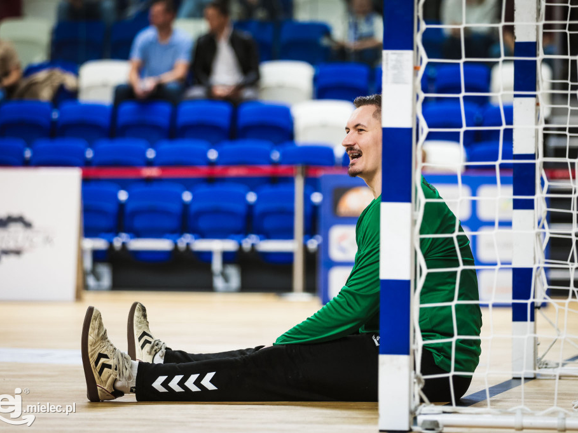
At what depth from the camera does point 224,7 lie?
17.2 m

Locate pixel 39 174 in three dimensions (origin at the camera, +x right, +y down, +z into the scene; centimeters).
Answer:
(-229, -38, 1312)

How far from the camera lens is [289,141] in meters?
16.2

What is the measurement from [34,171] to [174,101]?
4.21 meters

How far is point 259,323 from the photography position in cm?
991

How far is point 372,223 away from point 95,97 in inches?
550

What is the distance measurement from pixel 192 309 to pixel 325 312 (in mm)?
7069

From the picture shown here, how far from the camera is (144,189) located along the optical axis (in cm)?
1462

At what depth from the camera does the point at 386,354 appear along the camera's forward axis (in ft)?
13.9

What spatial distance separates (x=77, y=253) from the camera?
42.5 feet

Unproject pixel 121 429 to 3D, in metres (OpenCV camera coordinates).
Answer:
(-0.49, 0.63, 4.22)

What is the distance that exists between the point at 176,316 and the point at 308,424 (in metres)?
6.47

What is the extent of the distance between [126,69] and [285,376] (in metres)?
14.1

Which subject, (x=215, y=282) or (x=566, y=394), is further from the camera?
(x=215, y=282)

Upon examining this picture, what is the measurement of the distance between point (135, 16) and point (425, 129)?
16916 mm

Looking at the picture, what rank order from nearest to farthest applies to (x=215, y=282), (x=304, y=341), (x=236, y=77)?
(x=304, y=341) < (x=215, y=282) < (x=236, y=77)

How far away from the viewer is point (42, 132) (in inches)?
664

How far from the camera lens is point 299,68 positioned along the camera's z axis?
17.8m

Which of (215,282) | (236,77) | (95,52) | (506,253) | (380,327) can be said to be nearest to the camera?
(380,327)

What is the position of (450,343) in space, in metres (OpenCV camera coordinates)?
(0.55, 0.44, 4.88)

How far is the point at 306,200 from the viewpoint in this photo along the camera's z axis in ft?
47.0

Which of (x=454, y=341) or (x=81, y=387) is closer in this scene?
(x=454, y=341)

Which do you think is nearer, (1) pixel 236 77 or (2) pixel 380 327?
(2) pixel 380 327
